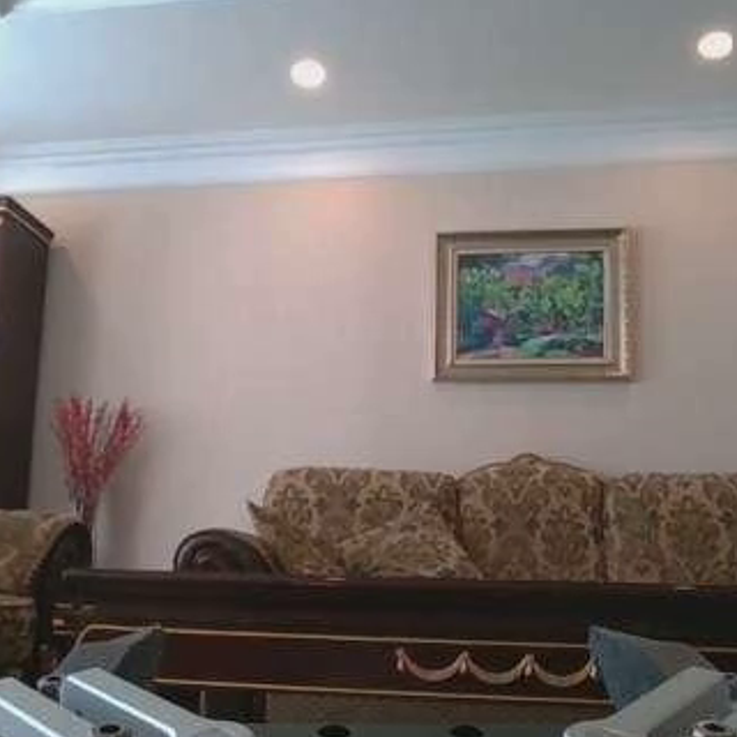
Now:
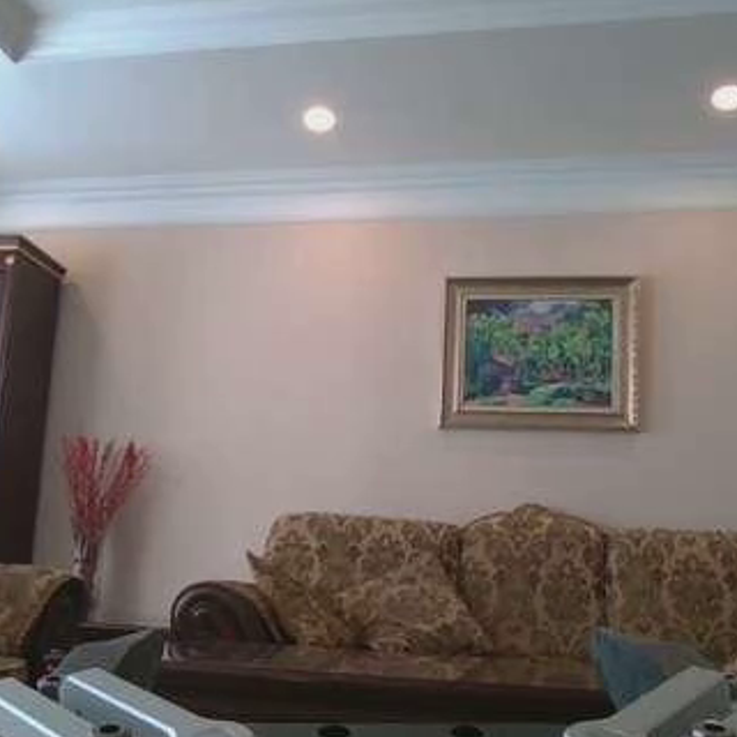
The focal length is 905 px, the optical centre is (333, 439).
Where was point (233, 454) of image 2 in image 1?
[227, 414]
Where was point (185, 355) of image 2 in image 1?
[176, 317]
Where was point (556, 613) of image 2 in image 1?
[555, 558]
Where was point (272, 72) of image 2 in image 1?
[262, 24]
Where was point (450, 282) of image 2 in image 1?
[440, 237]
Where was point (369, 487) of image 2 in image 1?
[365, 442]
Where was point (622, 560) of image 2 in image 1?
[620, 504]
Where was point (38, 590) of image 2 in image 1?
[43, 533]
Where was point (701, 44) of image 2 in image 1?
out of view
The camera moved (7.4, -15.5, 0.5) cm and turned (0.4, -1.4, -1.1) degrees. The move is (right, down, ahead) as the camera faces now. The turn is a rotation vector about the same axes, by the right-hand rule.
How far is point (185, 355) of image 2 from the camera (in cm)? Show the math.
In image 1: (176, 317)
Lens distortion: small
With the camera's turn undone = (176, 317) rotated by (-0.4, 1.4, 1.1) degrees = (201, 321)
Shift in y = 321 - 355 = -34 px
Pixels from centre = 321 - 439 = -118 px
Depth = (focal length * move down - pixels from centre * move ahead) / shift = (905 * (-15.5) - (-118) * 0.5) / (-34) = (-14027.5 - (-59)) / (-34) = -13968.5 / (-34) = 410.8 cm
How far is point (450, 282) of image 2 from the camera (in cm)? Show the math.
In image 1: (440, 237)
Lens distortion: small
With the camera's turn undone = (440, 237) rotated by (-0.4, 1.4, 1.1) degrees = (466, 245)
Shift in y = 245 - 282 = -37 px
Pixels from centre = 245 - 439 = -194 px
Depth = (focal length * move down - pixels from centre * move ahead) / shift = (905 * (-15.5) - (-194) * 0.5) / (-37) = (-14027.5 - (-97)) / (-37) = -13930.5 / (-37) = 376.5 cm
